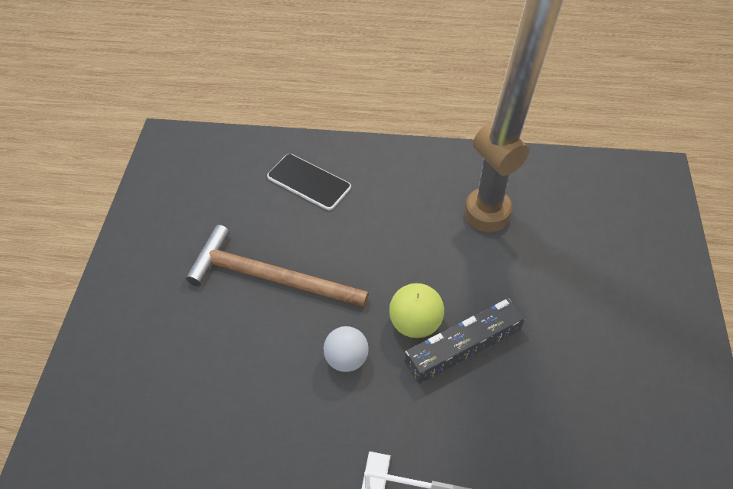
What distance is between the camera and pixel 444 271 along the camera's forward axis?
3.773 feet

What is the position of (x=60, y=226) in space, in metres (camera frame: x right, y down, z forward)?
(-0.932, -0.055, 2.117)

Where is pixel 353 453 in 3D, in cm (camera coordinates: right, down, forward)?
(-1.8, 29.2, 97.2)

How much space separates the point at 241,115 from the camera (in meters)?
2.394

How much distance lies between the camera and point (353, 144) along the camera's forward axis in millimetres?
1324

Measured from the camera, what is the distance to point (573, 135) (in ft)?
7.613

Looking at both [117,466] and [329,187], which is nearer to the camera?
[117,466]

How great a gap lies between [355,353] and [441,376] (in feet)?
0.460

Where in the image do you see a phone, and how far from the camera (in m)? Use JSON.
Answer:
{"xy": [309, 182], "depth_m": 1.258}

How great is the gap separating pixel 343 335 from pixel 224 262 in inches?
10.27

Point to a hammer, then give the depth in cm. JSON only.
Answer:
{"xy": [266, 271], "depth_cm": 112.5}

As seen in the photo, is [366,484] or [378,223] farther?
[378,223]

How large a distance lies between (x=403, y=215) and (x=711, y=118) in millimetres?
1636

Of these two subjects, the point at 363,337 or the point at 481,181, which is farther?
the point at 481,181

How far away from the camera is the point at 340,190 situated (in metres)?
1.245

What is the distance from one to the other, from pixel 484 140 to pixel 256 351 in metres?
0.478

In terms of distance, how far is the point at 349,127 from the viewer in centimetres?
235.3

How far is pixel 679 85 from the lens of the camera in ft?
8.075

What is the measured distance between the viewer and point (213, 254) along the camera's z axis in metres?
1.145
